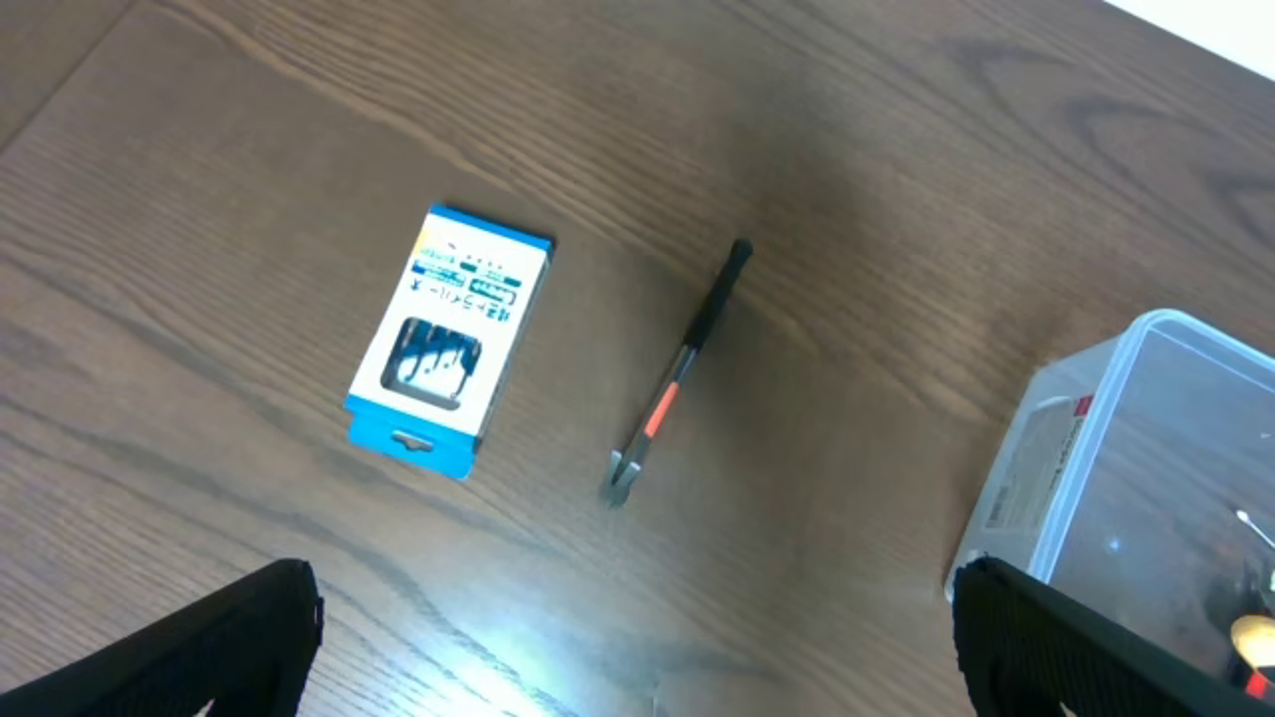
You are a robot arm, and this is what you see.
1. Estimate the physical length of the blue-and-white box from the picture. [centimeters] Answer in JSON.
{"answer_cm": 15.1}
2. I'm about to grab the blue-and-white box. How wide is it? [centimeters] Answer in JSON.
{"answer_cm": 7.7}
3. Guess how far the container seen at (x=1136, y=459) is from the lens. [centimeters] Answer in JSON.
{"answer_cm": 40.5}
